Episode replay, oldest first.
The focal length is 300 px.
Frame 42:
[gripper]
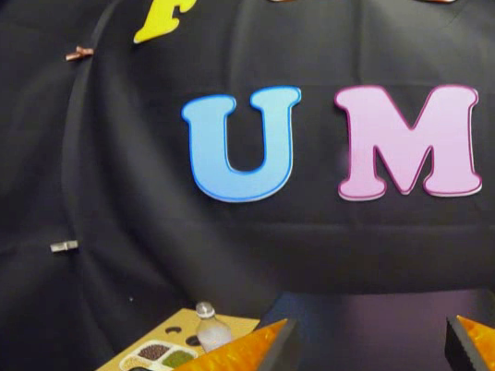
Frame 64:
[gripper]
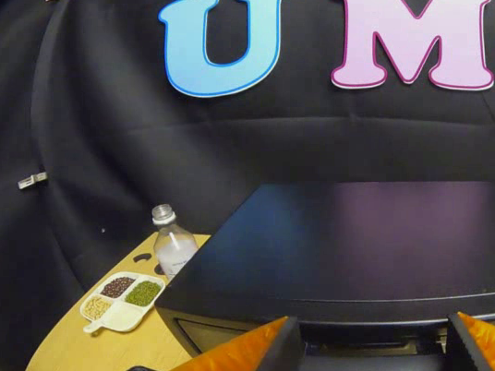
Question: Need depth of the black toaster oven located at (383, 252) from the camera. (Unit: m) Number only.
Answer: 0.183

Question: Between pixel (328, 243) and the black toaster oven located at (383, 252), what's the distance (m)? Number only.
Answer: 0.042

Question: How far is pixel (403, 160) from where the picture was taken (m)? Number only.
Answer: 0.580

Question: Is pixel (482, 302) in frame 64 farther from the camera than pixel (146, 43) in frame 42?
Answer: no

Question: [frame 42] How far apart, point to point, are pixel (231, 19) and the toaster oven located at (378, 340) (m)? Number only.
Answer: 0.918

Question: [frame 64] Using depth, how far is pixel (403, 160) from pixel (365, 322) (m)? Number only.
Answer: 0.546

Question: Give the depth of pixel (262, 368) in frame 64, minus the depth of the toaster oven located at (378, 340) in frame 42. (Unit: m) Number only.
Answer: -0.166

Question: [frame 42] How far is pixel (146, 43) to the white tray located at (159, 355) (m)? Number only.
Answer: 0.993

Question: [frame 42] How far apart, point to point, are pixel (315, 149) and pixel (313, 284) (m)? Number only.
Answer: 0.387

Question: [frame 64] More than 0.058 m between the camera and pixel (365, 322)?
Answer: yes

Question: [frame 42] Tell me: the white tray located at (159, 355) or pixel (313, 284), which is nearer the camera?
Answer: white tray located at (159, 355)

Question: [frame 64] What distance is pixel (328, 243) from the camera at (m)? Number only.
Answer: 0.210

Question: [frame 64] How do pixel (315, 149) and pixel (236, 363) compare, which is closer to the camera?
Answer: pixel (236, 363)

